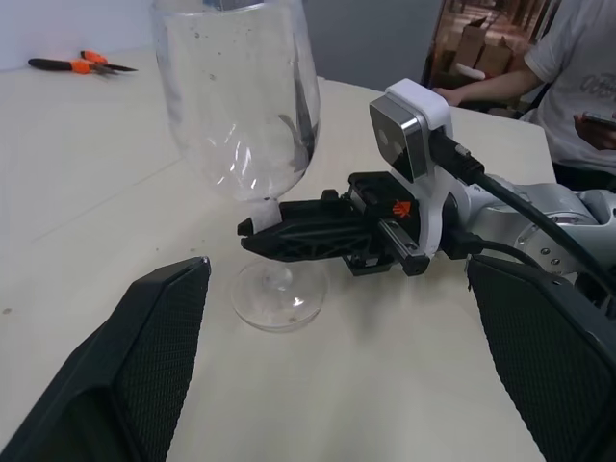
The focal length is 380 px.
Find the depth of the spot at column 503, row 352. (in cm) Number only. 8.6
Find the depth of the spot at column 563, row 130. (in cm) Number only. 93.6
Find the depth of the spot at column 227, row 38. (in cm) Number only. 14.2
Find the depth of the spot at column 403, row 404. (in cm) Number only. 21.2
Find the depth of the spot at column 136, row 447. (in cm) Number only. 6.2
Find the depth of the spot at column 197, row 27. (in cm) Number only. 13.8
